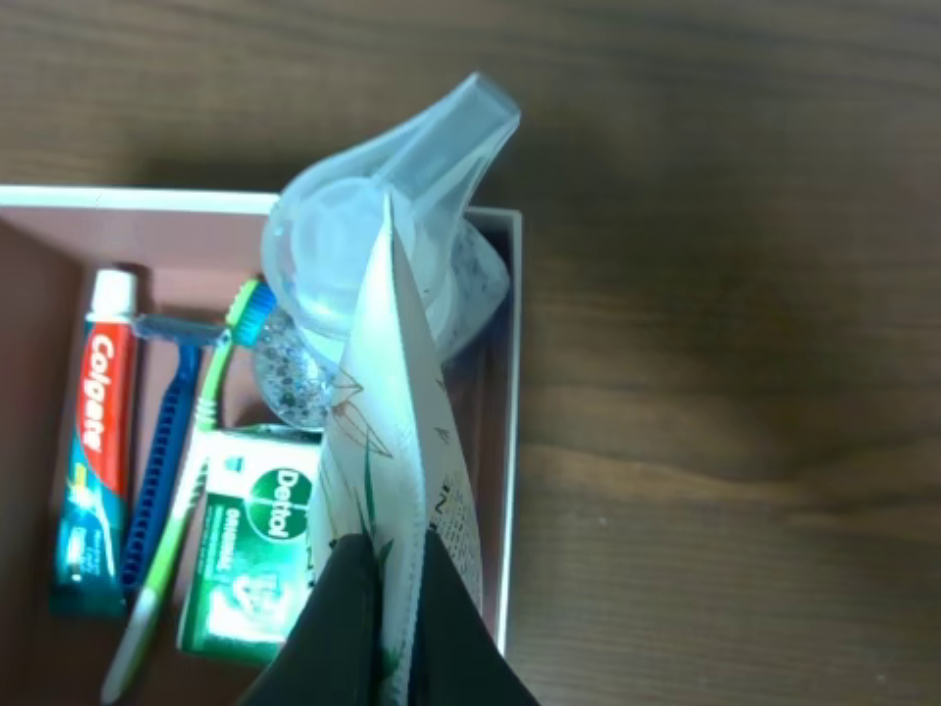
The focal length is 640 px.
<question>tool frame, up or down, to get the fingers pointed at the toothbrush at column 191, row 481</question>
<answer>Down</answer>
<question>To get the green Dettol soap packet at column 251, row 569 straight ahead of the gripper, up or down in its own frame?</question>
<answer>Down</answer>
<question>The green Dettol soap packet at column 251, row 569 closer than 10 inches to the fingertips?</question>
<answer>Yes</answer>
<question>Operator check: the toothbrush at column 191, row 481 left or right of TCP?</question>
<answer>Left</answer>
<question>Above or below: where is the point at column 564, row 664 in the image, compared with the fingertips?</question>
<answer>Below</answer>
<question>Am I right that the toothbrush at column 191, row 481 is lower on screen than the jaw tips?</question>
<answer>No</answer>
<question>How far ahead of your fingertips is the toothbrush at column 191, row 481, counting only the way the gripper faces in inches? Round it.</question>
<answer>6 inches</answer>
